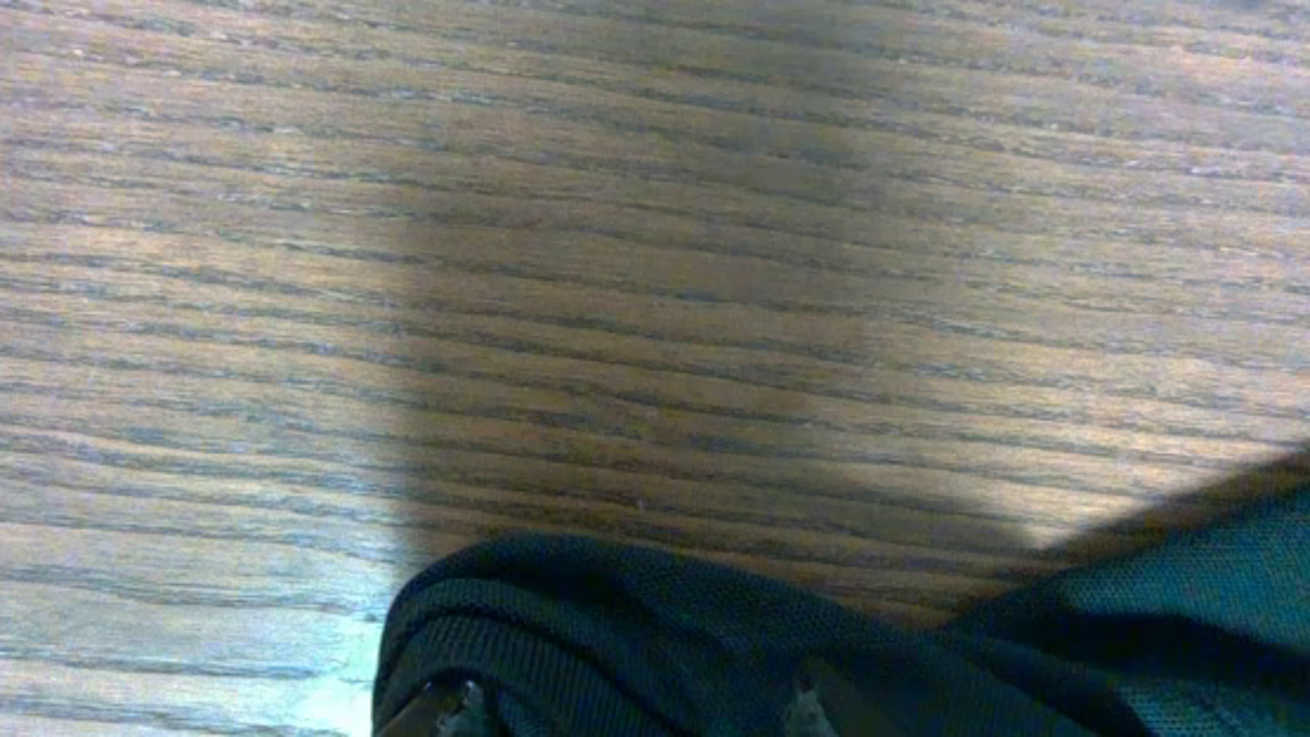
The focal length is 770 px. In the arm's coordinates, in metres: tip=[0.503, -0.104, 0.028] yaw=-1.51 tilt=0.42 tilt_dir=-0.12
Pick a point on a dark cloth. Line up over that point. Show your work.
Dark cloth: at (1138, 705)
Where the gripper would land: (601, 628)
Gap right in the picture ~ 0.090 m
Gap up in the picture ~ -0.014 m
Picture right, in the arm's axes = (cos(yaw), sin(yaw)) = (cos(-1.51), sin(-1.51)) = (0.061, -0.998)
Picture up, in the arm's axes = (-sin(yaw), cos(yaw)) = (0.998, 0.061)
Move = gap right * picture right + gap up * picture up = 0.090 * (0.061, -0.998) + (-0.014) * (0.998, 0.061) = (-0.008, -0.091) m
Target = tip + move = (0.503, -0.104) + (-0.008, -0.091) = (0.495, -0.195) m
Length of the move = sqrt((-0.008)**2 + (-0.091)**2) = 0.091 m
Lined up already (within 0.02 m)? 0.091 >= 0.02, so no
